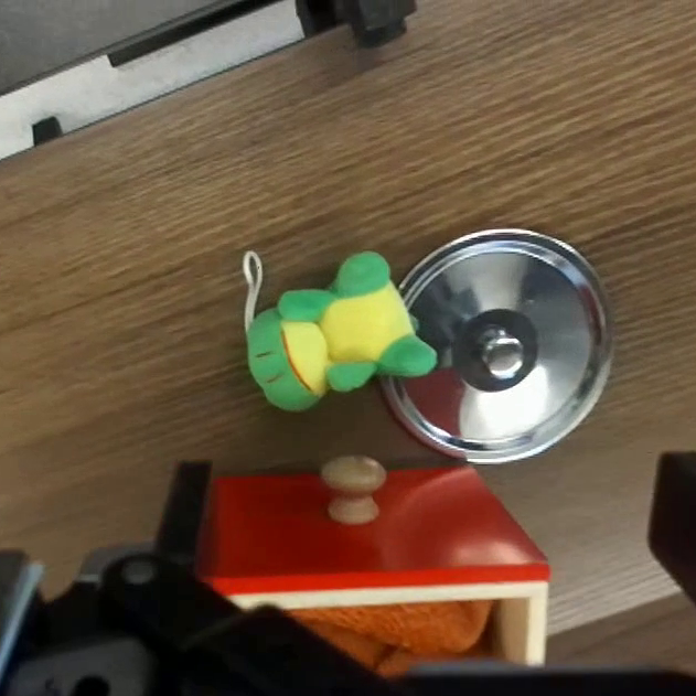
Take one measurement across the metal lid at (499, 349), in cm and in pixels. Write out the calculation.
Real span ≈ 9.6 cm
Edges: (480, 462), (521, 231)
Span in the image = sqrt((521 - 480)^2 + (462 - 231)^2) = 235 px
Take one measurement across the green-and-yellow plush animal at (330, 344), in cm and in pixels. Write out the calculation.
Real span ≈ 6.0 cm
Edges: (259, 383), (404, 306)
Span in the image = sqrt((404 - 259)^2 + (383 - 306)^2) = 164 px
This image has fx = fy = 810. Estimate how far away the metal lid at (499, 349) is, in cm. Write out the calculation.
Depth = focal length * real span / span in the image = 810 * 9.6 / 235 = 33.1 cm
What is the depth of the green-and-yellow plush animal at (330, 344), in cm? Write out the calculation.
Depth = focal length * real span / span in the image = 810 * 6.0 / 164 = 29.6 cm
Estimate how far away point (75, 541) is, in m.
0.352
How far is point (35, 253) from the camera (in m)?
0.310
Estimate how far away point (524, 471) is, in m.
0.351
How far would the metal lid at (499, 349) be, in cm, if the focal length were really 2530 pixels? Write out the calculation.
Depth = focal length * real span / span in the image = 2530 * 9.6 / 235 = 103.4 cm
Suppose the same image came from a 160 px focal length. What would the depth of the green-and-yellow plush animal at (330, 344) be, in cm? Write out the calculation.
Depth = focal length * real span / span in the image = 160 * 6.0 / 164 = 5.9 cm
